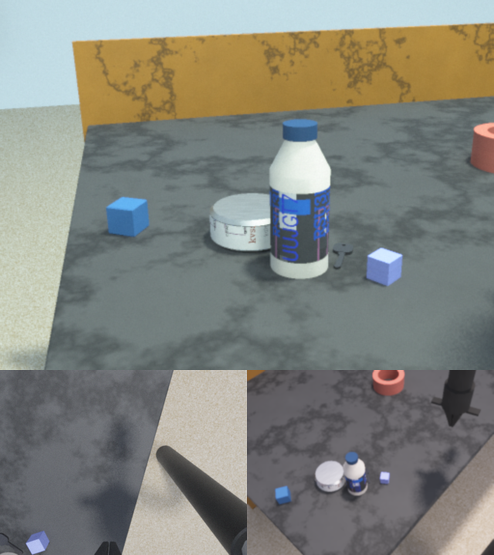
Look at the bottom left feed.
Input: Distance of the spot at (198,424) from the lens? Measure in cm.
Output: 95.4
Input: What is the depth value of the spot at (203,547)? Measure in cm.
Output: 113.4
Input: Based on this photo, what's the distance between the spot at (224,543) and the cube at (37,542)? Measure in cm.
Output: 31.0
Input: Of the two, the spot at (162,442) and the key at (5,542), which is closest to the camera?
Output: key at (5,542)
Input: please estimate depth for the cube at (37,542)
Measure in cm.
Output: 31.4
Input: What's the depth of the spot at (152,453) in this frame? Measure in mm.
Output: 986
